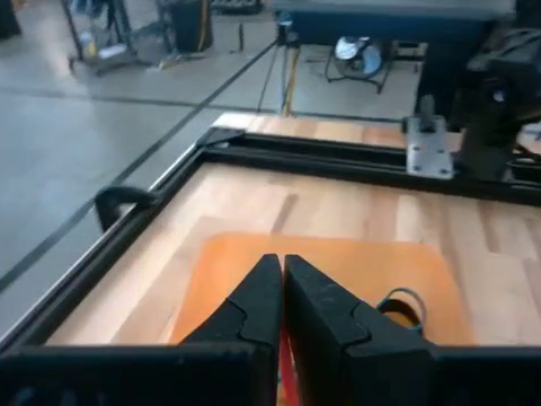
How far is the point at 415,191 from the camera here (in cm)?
46.5

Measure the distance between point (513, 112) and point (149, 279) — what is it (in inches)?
15.55

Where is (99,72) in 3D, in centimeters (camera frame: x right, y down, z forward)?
(-189.1, -144.2, 392.2)

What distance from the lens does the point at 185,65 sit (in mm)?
4023

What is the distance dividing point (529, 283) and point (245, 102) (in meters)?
2.956

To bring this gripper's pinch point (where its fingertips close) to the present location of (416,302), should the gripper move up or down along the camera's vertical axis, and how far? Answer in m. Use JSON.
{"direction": "down", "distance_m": 0.064}

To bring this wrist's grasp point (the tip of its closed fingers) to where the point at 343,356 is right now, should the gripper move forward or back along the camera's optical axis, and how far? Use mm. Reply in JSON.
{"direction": "back", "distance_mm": 51}

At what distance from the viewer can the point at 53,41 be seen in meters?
4.897

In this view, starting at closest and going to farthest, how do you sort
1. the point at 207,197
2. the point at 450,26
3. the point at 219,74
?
the point at 207,197 → the point at 450,26 → the point at 219,74

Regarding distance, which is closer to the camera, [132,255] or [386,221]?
[132,255]

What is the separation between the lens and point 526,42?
0.349 metres

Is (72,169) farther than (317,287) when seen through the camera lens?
Yes

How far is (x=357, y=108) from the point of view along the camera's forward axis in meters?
2.887

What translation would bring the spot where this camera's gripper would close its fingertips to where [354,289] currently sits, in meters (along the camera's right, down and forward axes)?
(0.069, 0.055, 0.212)

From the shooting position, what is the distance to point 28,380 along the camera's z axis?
3.4cm

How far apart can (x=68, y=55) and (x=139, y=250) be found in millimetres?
4993

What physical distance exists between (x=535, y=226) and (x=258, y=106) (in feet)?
9.113

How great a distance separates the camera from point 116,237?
0.383m

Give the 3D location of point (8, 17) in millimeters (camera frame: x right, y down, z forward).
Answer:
(-3215, -2278, 4264)

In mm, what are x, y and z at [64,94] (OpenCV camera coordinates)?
(-2013, -1065, 3442)

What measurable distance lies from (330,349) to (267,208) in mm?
382

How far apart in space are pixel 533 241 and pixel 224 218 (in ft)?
1.073

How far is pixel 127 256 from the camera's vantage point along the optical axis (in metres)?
0.379

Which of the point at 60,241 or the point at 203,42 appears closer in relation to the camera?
the point at 60,241

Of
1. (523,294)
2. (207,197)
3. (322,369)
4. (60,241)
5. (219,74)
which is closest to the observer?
(322,369)

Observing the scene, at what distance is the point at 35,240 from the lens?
1754 mm

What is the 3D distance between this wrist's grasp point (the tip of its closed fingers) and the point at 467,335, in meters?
0.250
